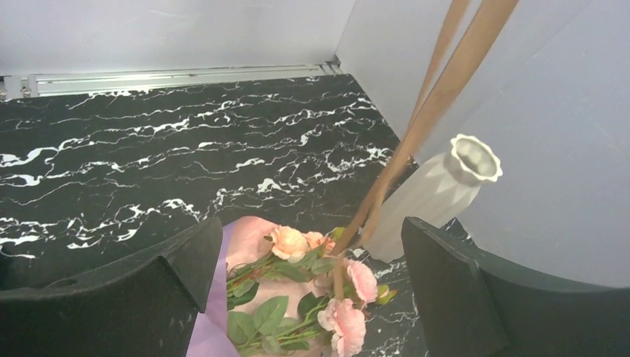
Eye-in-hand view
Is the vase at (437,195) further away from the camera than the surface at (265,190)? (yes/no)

No.

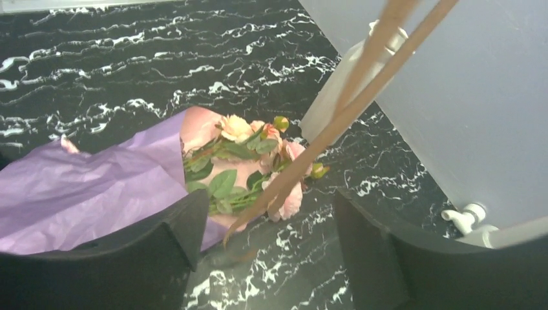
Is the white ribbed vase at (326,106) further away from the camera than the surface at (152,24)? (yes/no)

No.

